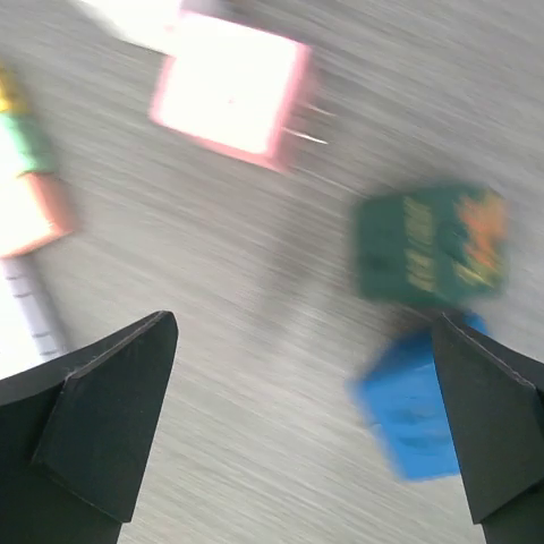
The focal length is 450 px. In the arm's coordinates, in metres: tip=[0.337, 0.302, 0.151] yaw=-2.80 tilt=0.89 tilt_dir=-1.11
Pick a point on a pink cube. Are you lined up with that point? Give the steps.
Pink cube: pixel (236, 82)
Where the gripper would land if lowered vertically: (335, 301)
Error right in the picture ≈ -0.045 m
Error up in the picture ≈ 0.113 m
Picture right, in the arm's axes = (cos(yaw), sin(yaw)) = (cos(-2.80), sin(-2.80)) = (-0.942, -0.335)
Picture up, in the arm's axes = (-sin(yaw), cos(yaw)) = (0.335, -0.942)
Move = error right × picture right + error up × picture up = -0.045 × (-0.942, -0.335) + 0.113 × (0.335, -0.942) = (0.080, -0.091) m
Goal = tip + move = (0.337, 0.302) + (0.080, -0.091) = (0.417, 0.211) m
Distance to move = √(0.080² + (-0.091)²) = 0.121 m
Lined up (within 0.02 m)? 0.121 ≥ 0.02, so no
